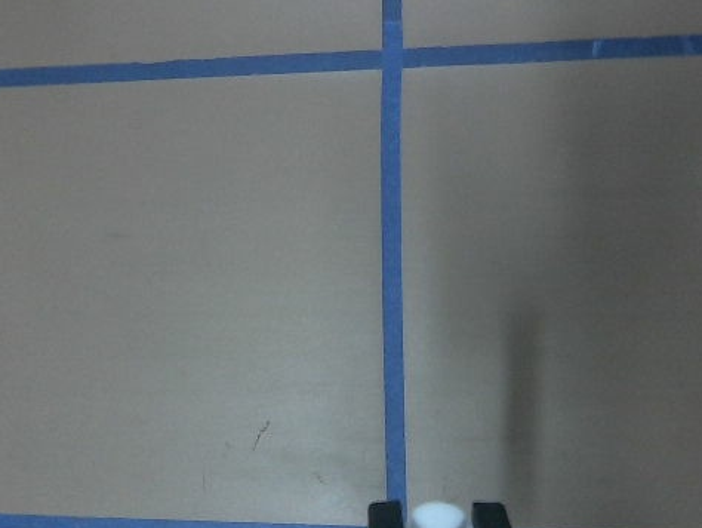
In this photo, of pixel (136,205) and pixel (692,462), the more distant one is pixel (136,205).
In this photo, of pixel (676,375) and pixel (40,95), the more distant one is pixel (40,95).
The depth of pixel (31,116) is 381 mm.
